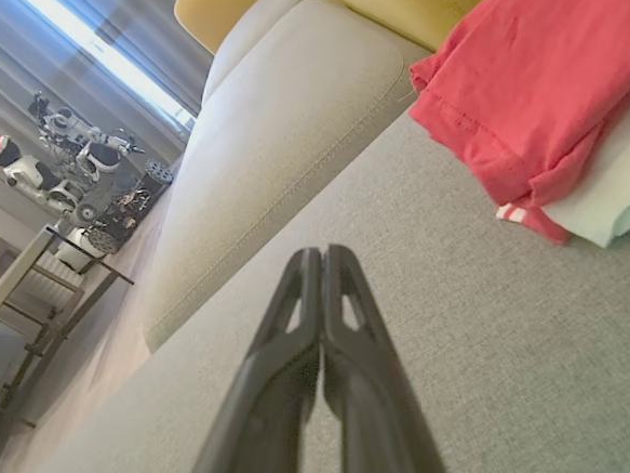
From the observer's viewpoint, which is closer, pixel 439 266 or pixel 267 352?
pixel 267 352

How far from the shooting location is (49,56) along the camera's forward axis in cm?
354.4

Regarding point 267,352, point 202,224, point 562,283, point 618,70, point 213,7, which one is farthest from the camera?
point 213,7

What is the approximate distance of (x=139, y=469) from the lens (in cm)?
36.8

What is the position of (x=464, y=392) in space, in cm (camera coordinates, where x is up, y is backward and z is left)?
(-5.9, -20.4, -5.7)

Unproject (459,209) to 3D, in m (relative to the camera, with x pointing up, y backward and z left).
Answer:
(0.014, -0.272, -0.074)

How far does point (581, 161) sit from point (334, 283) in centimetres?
13.9

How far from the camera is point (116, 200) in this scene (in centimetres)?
346.2

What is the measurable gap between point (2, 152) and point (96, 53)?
0.914 meters

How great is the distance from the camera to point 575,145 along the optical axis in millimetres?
191

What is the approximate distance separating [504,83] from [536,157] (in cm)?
5.6

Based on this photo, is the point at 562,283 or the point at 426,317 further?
the point at 426,317

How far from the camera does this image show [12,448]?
7.629 ft

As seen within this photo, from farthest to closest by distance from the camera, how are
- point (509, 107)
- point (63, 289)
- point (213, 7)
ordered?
point (63, 289)
point (213, 7)
point (509, 107)

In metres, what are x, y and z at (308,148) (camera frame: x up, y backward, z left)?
(0.108, -0.655, 0.008)

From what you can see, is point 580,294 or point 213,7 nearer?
point 580,294

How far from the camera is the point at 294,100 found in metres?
0.777

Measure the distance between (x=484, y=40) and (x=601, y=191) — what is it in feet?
0.320

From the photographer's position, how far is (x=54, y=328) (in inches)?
120.73

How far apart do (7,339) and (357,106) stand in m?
2.897

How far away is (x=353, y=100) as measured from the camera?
25.42 inches

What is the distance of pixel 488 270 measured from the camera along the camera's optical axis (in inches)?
9.13

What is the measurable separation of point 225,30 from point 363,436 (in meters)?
2.972
